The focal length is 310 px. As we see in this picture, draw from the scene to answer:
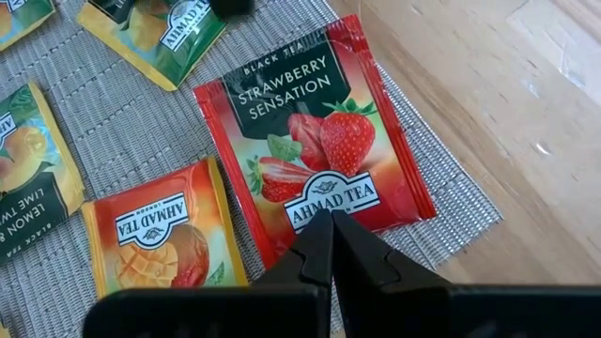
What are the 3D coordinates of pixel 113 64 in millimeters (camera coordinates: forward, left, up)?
(198, 126, 70)

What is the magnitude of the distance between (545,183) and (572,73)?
6.2cm

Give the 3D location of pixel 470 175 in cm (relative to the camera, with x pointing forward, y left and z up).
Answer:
(16.0, -8.9, -0.3)

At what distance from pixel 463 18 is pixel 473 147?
7.6 centimetres

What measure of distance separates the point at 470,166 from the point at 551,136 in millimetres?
44

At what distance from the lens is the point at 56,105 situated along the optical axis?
0.201m

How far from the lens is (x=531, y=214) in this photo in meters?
0.153

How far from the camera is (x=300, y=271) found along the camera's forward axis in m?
0.062

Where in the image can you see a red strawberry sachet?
[319, 122]

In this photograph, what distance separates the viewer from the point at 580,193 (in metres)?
0.151

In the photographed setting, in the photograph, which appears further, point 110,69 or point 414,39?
point 110,69

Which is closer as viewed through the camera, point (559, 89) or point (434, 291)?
point (434, 291)

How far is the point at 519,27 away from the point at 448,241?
0.126 meters

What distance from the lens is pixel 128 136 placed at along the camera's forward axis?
19.0cm

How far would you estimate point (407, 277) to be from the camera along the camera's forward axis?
0.198ft

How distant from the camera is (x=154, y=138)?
18.6 centimetres

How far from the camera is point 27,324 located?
184 millimetres

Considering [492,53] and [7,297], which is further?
[7,297]

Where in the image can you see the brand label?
(324,199)
